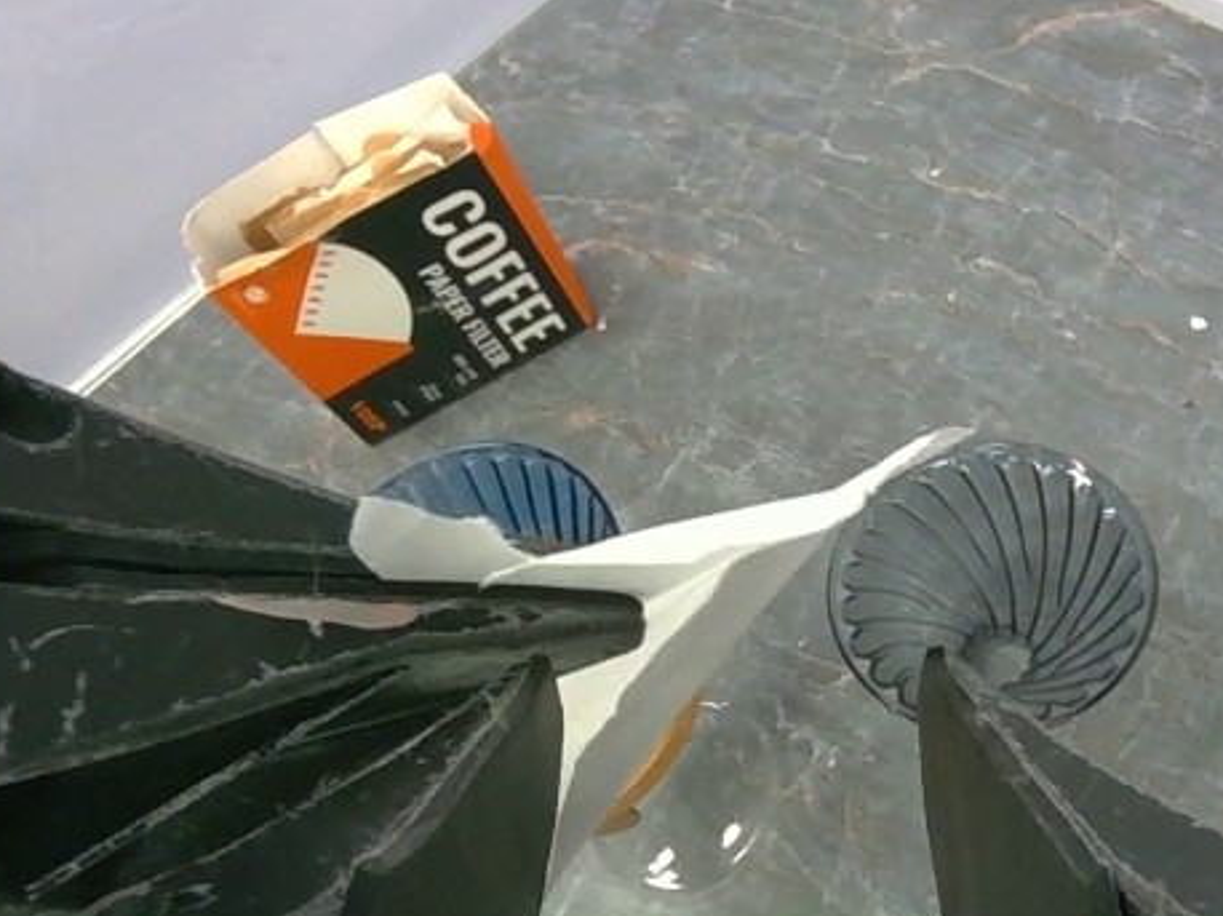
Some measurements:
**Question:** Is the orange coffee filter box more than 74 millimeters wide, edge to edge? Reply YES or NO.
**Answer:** YES

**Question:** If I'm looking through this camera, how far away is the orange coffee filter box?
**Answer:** Looks like 503 millimeters.

